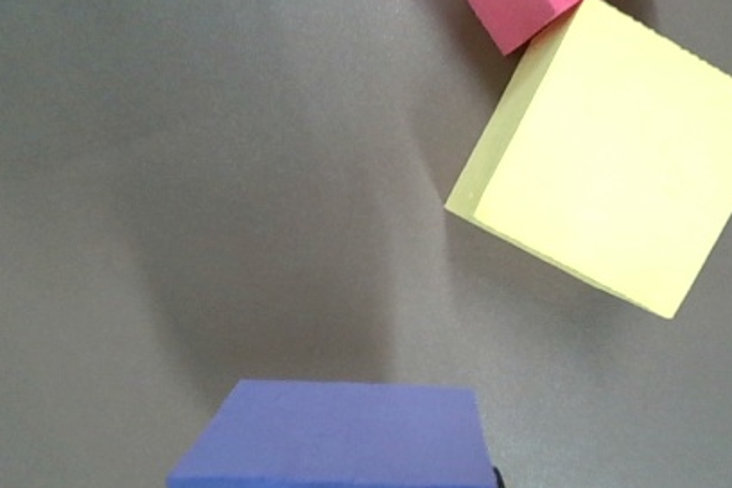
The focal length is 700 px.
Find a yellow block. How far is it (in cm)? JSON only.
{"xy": [619, 151], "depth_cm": 17.7}
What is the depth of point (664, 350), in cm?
24.5
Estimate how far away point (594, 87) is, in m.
0.175
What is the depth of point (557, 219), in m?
0.178
